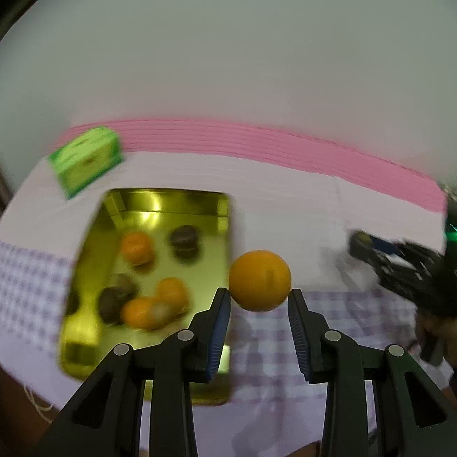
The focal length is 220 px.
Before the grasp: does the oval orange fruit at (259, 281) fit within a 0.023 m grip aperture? No.
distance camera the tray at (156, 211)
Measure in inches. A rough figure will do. 12 in.
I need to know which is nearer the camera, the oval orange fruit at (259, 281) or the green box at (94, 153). The oval orange fruit.
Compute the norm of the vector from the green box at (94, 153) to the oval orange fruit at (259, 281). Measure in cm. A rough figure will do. 39 cm.
